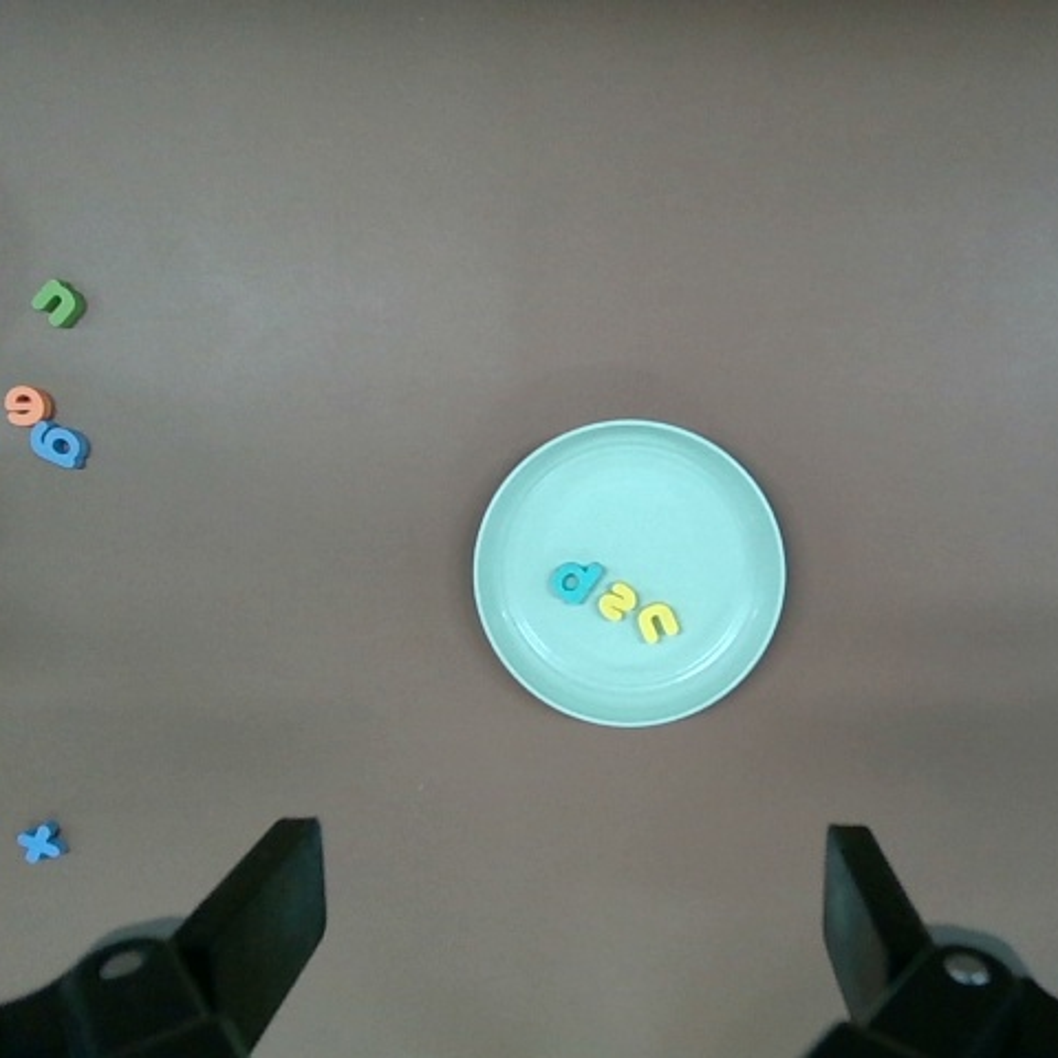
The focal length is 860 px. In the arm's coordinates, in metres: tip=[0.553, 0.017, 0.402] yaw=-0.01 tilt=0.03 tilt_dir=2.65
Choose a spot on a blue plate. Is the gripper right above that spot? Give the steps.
Blue plate: at (629, 497)
Spot straight below the gripper: (631, 560)
Gap right in the image ≈ 0.000 m
Gap up in the image ≈ 0.042 m
Image right, in the arm's axes = (cos(yaw), sin(yaw)) = (cos(-0.01), sin(-0.01)) = (1.000, -0.010)
Image up, in the arm's axes = (-sin(yaw), cos(yaw)) = (0.010, 1.000)
Move = gap right × image right + gap up × image up = 0.000 × (1.000, -0.010) + 0.042 × (0.010, 1.000) = (0.000, 0.042) m
New position = tip + move = (0.553, 0.017) + (0.000, 0.042) = (0.553, 0.059) m
Length of the move = √(0.000² + 0.042²) = 0.042 m
Lined up (within 0.02 m)? 0.042 ≥ 0.02, so no
